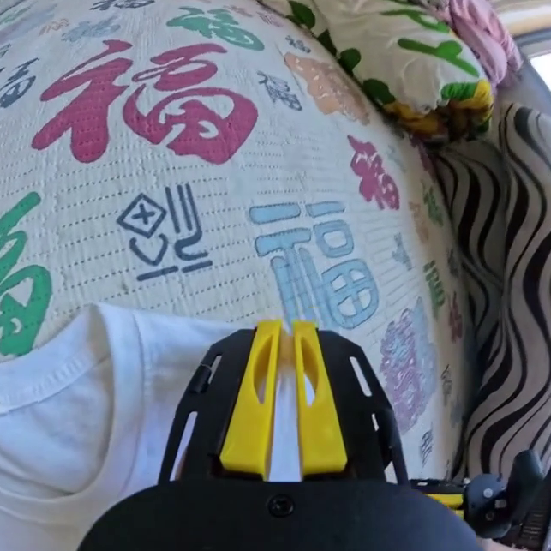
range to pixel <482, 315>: 52 cm
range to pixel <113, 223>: 15 cm
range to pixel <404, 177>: 42 cm
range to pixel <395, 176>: 40 cm
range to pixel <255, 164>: 22 cm
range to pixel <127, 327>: 14 cm
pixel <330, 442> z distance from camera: 6 cm
